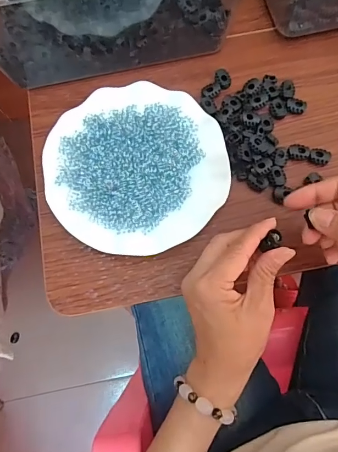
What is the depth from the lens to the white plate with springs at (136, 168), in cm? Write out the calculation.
Opposite edges: (41, 167), (230, 167)
Real size across the line of sight ≈ 19.8 cm
Size in the image = 230 − 41 = 189 px
Focal length ≈ 380 px
Depth = focal length × real size / size in the image = 380 × 19.8 / 189 = 39.8 cm
